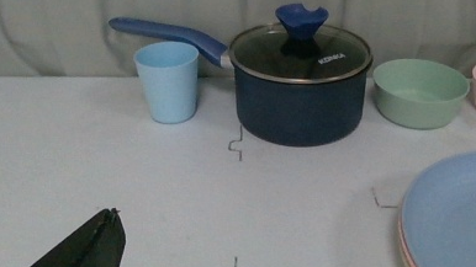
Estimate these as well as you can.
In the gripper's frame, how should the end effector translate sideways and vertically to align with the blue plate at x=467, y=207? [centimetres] right 17.8cm, down 23.8cm
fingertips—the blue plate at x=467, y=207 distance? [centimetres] around 40.4cm
